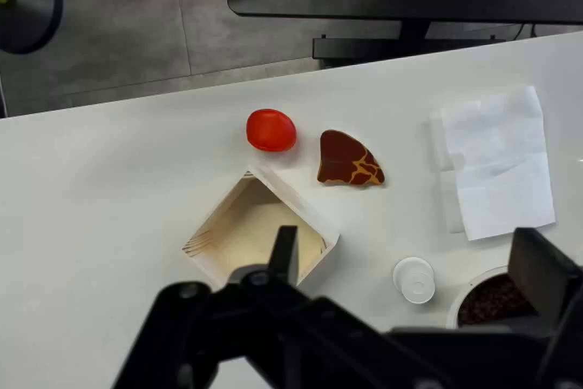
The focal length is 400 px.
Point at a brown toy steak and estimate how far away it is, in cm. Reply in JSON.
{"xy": [348, 166], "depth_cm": 47.9}
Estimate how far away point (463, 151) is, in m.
0.471
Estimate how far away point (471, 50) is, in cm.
45.7
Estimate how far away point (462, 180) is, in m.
0.476
